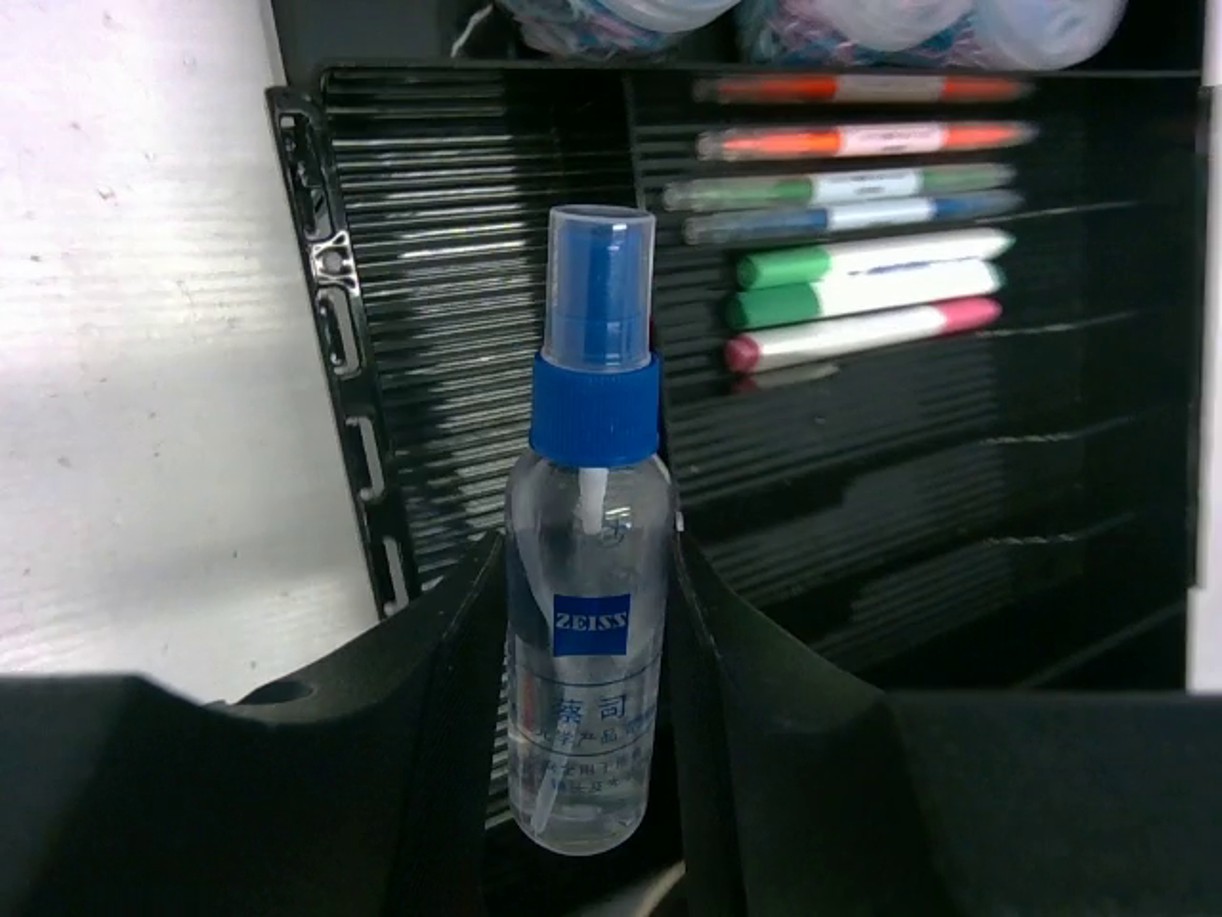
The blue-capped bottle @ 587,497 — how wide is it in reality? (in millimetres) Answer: ~29 mm.
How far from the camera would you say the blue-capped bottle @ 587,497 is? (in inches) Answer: ~4.9 in.
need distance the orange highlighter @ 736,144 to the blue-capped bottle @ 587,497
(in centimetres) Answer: ~15.5 cm.
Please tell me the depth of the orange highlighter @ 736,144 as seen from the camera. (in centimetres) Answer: ~23.1 cm.
